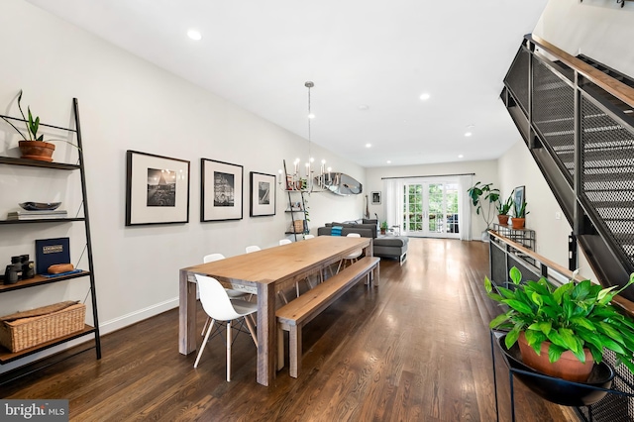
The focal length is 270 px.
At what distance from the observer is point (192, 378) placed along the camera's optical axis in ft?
6.35

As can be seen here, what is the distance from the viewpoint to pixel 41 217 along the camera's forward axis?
2035 mm

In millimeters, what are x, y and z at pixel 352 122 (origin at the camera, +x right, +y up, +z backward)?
(674, 1700, -5098)

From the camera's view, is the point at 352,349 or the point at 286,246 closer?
the point at 352,349

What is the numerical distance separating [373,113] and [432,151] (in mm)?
3772

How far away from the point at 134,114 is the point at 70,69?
581 millimetres

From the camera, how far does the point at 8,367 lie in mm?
1999

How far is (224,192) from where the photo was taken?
3932 mm

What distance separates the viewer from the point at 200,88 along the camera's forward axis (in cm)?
359

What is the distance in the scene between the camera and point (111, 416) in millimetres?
1577

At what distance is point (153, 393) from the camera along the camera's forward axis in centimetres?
178

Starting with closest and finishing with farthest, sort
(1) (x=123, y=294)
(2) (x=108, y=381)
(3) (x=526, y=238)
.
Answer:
(2) (x=108, y=381) → (1) (x=123, y=294) → (3) (x=526, y=238)

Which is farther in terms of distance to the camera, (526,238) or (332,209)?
(332,209)

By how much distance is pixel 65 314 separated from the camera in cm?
205

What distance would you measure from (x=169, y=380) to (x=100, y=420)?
0.42 meters

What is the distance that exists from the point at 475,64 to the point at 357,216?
7.23m

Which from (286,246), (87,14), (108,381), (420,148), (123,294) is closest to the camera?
(108,381)

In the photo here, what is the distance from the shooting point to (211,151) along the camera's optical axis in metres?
3.74

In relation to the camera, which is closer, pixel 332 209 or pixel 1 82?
pixel 1 82

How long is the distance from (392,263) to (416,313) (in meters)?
2.89

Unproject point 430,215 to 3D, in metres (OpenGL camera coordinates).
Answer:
(4.31, -0.17, -10.10)

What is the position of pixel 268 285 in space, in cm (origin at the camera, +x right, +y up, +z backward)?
(-34, -53, -189)

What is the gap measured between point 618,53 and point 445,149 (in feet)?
17.7
